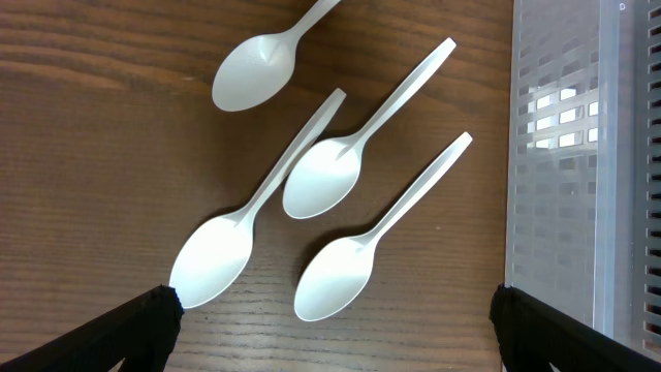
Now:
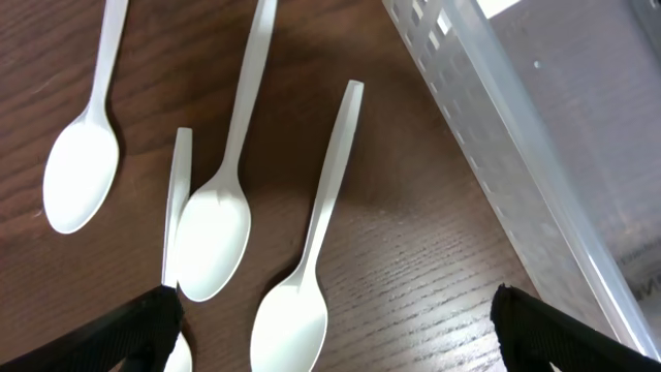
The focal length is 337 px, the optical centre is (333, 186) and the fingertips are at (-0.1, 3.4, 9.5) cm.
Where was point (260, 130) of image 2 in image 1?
[391, 127]
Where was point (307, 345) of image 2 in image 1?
[340, 294]
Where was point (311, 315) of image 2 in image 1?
[357, 272]
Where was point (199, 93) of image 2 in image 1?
[365, 75]
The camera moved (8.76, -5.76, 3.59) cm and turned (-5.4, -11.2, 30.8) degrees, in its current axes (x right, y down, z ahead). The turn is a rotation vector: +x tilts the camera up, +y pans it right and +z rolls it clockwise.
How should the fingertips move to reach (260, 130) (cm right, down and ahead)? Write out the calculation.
In image 1: (391, 127)
Lens distortion: small
Without the rotation = (391, 127) rotated by (5.4, 11.2, -30.8) degrees = (410, 50)
Shift in x = 410 - 260 = 150 px
Pixels from centre = 410 - 333 = 77 px
Depth = (focal length * move right - pixels from centre * move ahead) / shift = (337 * 8.76 - 77 * 3.59) / 150 = (2952.12 - 276.43) / 150 = 2675.69 / 150 = 17.8 cm
Right of the camera = (x - centre x) * depth / focal length = (260 - 333) * 17.8 / 337 = -3.9 cm
Down from the camera = (y - centre y) * depth / focal length = (130 - 186) * 17.8 / 337 = -3.0 cm
Offset = (right, down, depth) - fingertips = (-3.9, -3.0, 17.8) - (-0.1, 3.4, 9.5) = (-3.8, -6.4, 8.3) cm
Would the fingertips close on that exact spot? no
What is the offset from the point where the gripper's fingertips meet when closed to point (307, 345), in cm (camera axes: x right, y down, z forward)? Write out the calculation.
In image 1: (340, 294)
Lens distortion: small
Without the rotation = (340, 294) rotated by (5.4, 11.2, -30.8) degrees = (450, 228)
Shift in x = 450 - 307 = 143 px
Pixels from centre = 450 - 333 = 117 px
Depth = (focal length * move right - pixels from centre * move ahead) / shift = (337 * 8.76 - 117 * 3.59) / 143 = (2952.12 - 420.03) / 143 = 2532.09 / 143 = 17.7 cm
Right of the camera = (x - centre x) * depth / focal length = (307 - 333) * 17.7 / 337 = -1.4 cm
Down from the camera = (y - centre y) * depth / focal length = (345 - 186) * 17.7 / 337 = 8.4 cm
Offset = (right, down, depth) - fingertips = (-1.4, 8.4, 17.7) - (-0.1, 3.4, 9.5) = (-1.3, 5.0, 8.2) cm
Would the fingertips close on that exact spot? no
